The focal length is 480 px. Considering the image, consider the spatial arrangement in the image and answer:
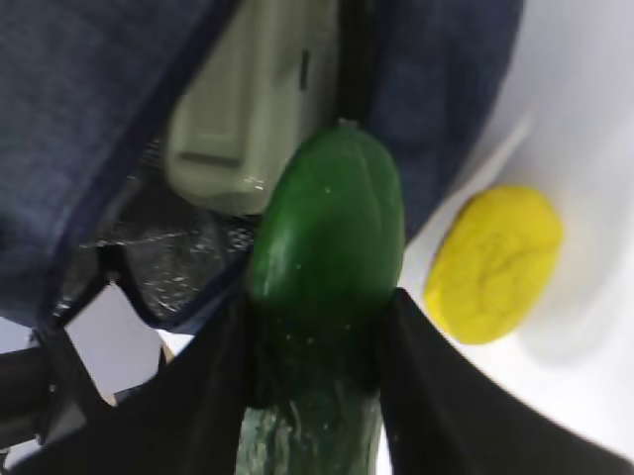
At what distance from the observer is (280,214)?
0.10 meters

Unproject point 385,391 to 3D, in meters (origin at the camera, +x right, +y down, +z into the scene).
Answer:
(0.014, 0.036, 0.104)

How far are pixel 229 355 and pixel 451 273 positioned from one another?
14.2 cm

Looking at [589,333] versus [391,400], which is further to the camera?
[589,333]

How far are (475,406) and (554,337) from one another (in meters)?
0.17

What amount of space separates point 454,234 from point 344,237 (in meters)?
0.12

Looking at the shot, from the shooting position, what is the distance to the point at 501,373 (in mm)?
235

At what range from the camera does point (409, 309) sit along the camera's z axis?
10.4cm

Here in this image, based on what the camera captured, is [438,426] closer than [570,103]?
Yes

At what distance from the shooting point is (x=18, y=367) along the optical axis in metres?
0.48

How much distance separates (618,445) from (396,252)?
16.8 cm

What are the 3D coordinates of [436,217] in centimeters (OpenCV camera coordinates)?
(6.1, -0.1, 25.2)

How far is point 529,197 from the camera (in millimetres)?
194

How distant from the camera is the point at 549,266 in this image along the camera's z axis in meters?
0.20

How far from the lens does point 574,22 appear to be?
0.662ft

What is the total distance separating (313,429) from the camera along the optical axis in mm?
100

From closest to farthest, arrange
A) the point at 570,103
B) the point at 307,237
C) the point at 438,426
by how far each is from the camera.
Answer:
the point at 438,426 → the point at 307,237 → the point at 570,103

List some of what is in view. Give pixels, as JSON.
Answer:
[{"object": "lunch box", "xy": [249, 110]}]
